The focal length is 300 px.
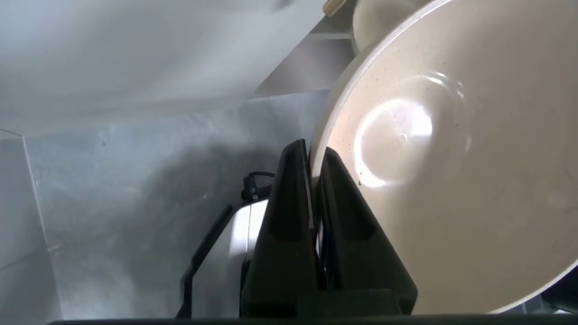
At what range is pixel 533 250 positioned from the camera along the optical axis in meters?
0.138

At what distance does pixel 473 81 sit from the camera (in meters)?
0.147

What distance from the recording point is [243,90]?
0.541 meters

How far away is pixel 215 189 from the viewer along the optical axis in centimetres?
73.6

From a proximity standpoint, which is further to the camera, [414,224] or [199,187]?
[199,187]

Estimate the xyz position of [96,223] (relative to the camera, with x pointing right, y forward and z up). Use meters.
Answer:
(-0.420, 0.643, -0.125)

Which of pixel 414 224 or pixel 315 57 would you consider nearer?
pixel 414 224

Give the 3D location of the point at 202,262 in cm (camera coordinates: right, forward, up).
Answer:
(-14.5, 50.5, -16.4)

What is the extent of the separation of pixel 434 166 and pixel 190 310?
486mm

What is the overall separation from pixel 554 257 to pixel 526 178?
0.039m

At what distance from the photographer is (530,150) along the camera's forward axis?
0.481ft

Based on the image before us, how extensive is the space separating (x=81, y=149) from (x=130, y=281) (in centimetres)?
31.4

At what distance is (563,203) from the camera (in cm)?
13.5

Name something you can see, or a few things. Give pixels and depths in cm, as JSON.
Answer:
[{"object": "large cream bowl", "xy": [452, 153], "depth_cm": 16.4}]

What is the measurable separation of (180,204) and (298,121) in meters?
0.377

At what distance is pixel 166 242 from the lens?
698mm

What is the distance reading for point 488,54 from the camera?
0.448 feet
